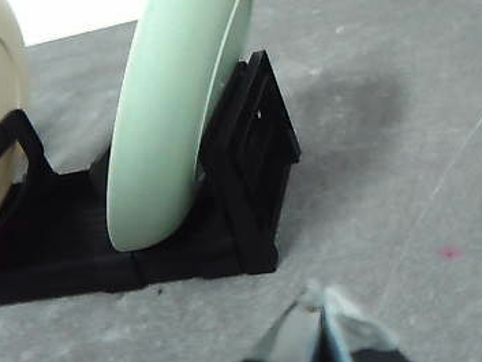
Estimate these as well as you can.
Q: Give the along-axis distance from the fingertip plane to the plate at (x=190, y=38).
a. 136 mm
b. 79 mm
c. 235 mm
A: a
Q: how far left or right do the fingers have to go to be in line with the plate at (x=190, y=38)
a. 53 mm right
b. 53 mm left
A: b
